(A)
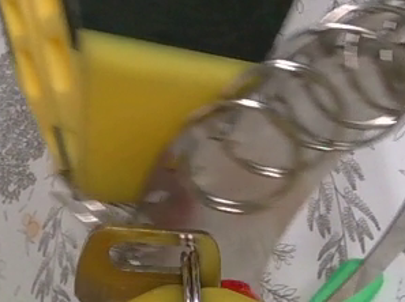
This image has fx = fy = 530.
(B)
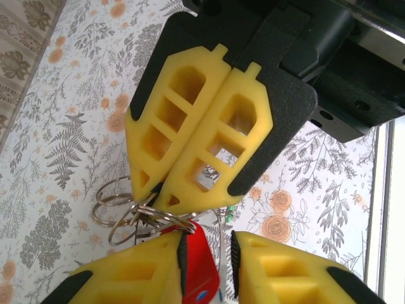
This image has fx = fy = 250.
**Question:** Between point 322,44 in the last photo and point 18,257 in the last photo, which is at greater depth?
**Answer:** point 18,257 in the last photo

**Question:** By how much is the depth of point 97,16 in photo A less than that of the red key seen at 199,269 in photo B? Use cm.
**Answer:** 2.4 centimeters

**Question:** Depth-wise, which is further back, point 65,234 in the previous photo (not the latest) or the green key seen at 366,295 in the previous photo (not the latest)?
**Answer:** point 65,234 in the previous photo (not the latest)

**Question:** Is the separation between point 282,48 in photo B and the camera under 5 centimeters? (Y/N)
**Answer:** N

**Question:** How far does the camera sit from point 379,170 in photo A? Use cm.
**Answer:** 28.6 centimeters

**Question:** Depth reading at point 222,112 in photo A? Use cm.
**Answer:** 9.3 centimeters

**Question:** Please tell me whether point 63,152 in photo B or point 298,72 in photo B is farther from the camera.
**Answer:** point 63,152 in photo B

